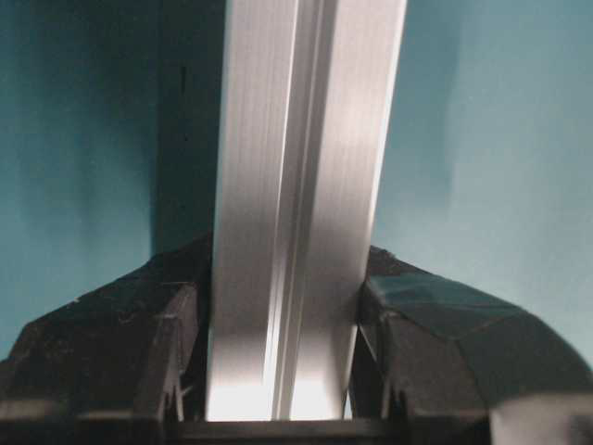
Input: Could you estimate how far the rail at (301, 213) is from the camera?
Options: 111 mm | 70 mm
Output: 111 mm
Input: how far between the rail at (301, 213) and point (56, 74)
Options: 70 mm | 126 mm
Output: 70 mm
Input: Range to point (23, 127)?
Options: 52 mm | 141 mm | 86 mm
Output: 141 mm
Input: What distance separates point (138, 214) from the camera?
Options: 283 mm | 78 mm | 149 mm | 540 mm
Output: 149 mm
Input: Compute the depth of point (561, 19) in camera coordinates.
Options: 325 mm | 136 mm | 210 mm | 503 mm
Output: 136 mm
